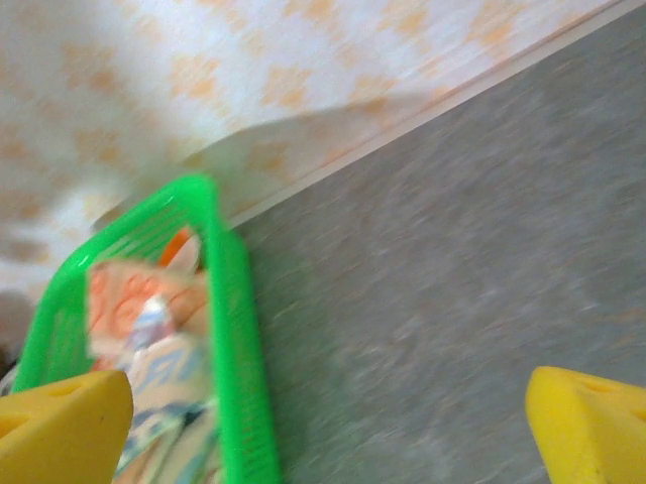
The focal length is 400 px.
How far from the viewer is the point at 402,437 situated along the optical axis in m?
0.281

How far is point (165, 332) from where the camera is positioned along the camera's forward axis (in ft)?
1.108

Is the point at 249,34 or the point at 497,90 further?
the point at 497,90

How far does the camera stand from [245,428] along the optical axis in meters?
0.275

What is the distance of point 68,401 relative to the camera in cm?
7.4

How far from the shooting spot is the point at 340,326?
1.157 ft

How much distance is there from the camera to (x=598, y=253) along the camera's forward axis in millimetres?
276

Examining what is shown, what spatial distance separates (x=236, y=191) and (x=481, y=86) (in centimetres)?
31.7

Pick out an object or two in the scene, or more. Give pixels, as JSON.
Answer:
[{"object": "towels", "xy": [141, 312]}, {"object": "green basket", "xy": [237, 334]}]

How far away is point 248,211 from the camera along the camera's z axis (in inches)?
20.36

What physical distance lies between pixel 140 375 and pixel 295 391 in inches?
5.05

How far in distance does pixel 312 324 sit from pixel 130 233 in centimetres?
25.6

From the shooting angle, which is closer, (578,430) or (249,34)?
(578,430)

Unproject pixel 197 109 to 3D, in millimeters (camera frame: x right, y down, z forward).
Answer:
(-140, -139, 423)

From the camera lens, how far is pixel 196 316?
390 millimetres

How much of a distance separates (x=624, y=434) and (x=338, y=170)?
1.351 ft

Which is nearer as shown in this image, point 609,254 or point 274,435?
point 609,254

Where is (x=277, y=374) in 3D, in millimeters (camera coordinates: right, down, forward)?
(-46, 125, 361)
